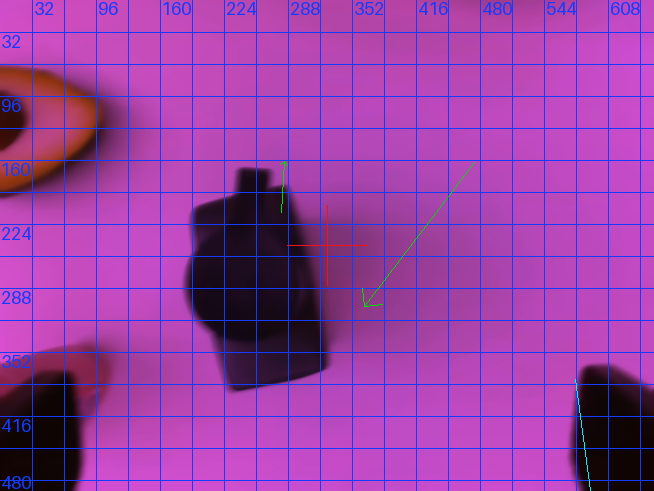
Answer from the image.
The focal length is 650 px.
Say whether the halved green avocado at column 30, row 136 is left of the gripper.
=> Yes
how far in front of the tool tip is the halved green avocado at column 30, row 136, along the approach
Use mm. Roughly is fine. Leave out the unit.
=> 183
